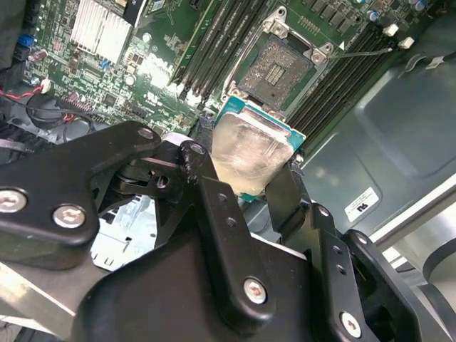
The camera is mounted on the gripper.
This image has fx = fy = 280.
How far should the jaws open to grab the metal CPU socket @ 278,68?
It's about 0.047 m across.
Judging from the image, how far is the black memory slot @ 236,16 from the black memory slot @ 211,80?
Just about 0.061 m.
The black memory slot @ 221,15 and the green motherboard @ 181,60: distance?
About 0.055 m.
